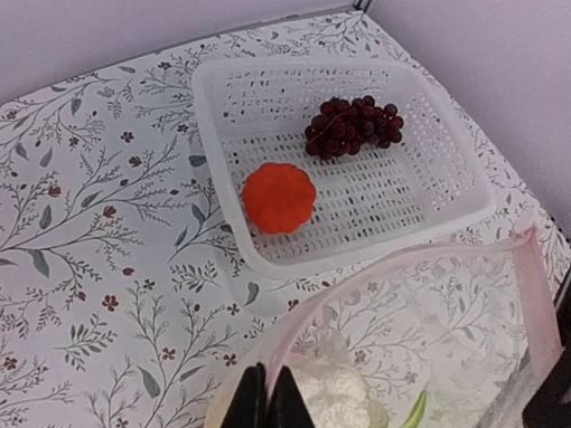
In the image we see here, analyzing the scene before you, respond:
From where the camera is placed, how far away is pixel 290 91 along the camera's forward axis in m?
0.478

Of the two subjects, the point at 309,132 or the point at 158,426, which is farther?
the point at 309,132

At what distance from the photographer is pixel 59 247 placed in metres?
0.363

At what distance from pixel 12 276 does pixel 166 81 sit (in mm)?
338

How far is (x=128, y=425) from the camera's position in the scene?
30.8 cm

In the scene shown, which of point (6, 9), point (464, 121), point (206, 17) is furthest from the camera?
point (464, 121)

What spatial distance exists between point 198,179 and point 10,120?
0.276m

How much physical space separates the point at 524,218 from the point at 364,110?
380 mm

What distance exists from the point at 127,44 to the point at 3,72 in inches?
7.56

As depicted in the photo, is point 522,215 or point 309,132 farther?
point 522,215

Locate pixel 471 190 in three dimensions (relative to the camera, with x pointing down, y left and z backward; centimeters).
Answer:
(-2.8, -24.7, -46.6)

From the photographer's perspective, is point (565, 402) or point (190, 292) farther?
point (190, 292)

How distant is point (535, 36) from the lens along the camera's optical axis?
55.7cm

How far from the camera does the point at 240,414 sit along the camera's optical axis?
0.237ft

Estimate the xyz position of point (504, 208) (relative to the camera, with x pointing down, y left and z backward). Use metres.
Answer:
(-0.004, -0.388, -0.603)

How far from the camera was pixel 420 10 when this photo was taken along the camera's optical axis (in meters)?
0.717

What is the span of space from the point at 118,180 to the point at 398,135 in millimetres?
388

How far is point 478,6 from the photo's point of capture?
2.014ft

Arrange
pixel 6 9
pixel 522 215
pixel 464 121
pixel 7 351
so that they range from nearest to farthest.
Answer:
pixel 7 351 < pixel 6 9 < pixel 522 215 < pixel 464 121

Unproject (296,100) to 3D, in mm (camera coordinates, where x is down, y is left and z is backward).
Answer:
(-152, -15, -495)

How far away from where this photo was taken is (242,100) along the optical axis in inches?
18.01

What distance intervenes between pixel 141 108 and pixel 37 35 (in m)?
0.179

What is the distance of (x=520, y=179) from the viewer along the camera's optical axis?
0.659m
